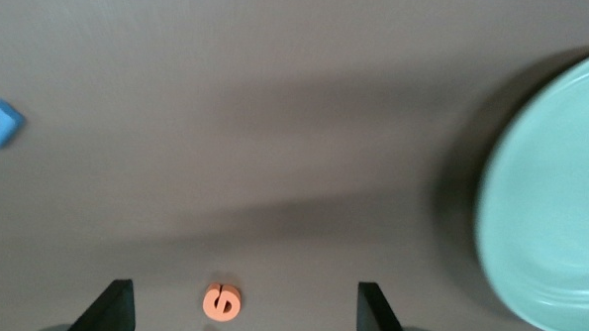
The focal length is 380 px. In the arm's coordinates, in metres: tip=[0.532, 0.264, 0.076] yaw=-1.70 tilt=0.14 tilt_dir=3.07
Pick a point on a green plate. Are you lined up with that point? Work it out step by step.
Green plate: at (533, 204)
Going straight down, the gripper lands at: (255, 209)
Error right in the picture ≈ 0.180 m
Error up in the picture ≈ 0.001 m
Picture right, in the arm's axes = (cos(yaw), sin(yaw)) = (cos(-1.70), sin(-1.70)) = (-0.129, -0.992)
Picture up, in the arm's axes = (-sin(yaw), cos(yaw)) = (0.992, -0.129)
Move = error right × picture right + error up × picture up = 0.180 × (-0.129, -0.992) + 0.001 × (0.992, -0.129) = (-0.022, -0.179) m
Target = tip + move = (0.532, 0.264) + (-0.022, -0.179) = (0.510, 0.085) m
Distance to move = √((-0.022)² + (-0.179)²) = 0.180 m
Lined up (within 0.02 m)? 0.180 ≥ 0.02, so no
